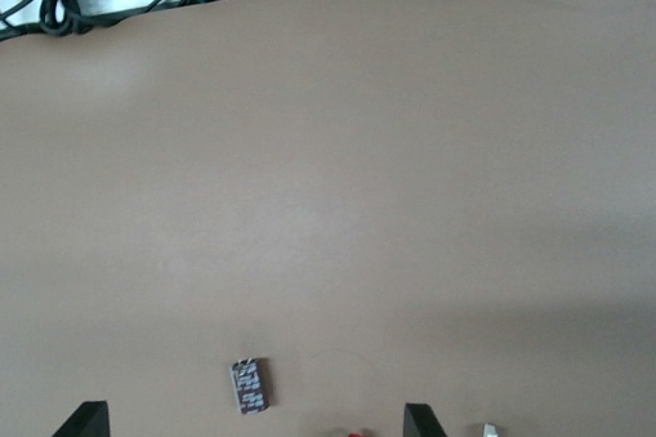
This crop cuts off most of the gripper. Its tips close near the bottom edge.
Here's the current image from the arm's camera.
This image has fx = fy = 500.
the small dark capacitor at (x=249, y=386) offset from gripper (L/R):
left by 1.0 inches
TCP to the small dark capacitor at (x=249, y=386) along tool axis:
11.7 inches
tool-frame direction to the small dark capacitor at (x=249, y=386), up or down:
down
